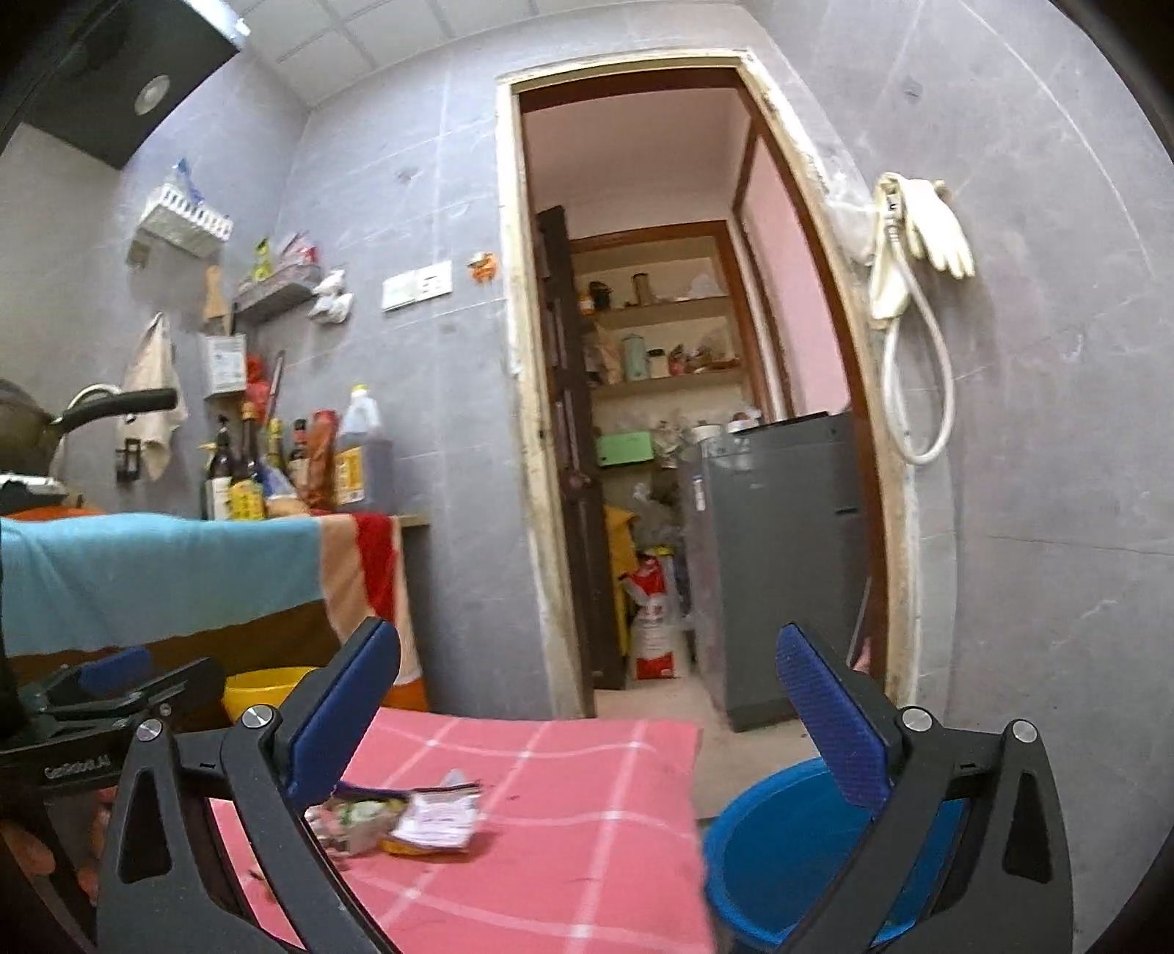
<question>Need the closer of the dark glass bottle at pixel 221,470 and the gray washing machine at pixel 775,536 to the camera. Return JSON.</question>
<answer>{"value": "dark glass bottle"}</answer>
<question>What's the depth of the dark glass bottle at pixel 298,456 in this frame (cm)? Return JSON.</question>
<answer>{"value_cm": 83.0}</answer>
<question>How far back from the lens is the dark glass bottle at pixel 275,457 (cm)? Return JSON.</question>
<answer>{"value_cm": 82.2}</answer>
